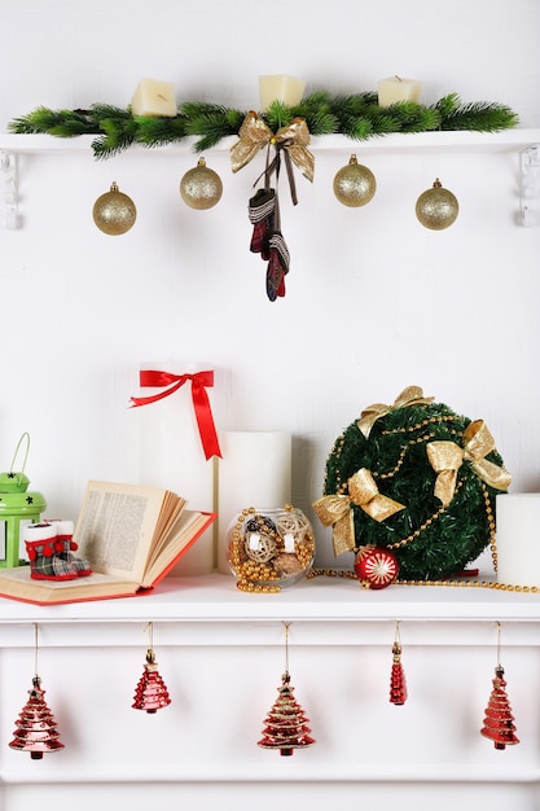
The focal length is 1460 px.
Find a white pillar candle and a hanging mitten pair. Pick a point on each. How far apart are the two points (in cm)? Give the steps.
White pillar candle: at (178, 456), depth ≈ 205.9 cm
Hanging mitten pair: at (270, 240), depth ≈ 200.4 cm
Gap in the image plane ≈ 32.5 cm
Depth gap = 205.9 - 200.4 = 5.5 cm
Total distance = √(gap in the image plane² + depth gap²) = √(32.5² + 5.5²) = 33.0 cm
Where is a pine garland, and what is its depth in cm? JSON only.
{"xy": [280, 114], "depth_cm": 202.6}
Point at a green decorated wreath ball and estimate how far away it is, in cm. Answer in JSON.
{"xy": [415, 485], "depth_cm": 198.3}
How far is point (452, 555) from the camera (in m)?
1.987
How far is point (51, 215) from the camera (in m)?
2.175
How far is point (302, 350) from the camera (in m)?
2.168
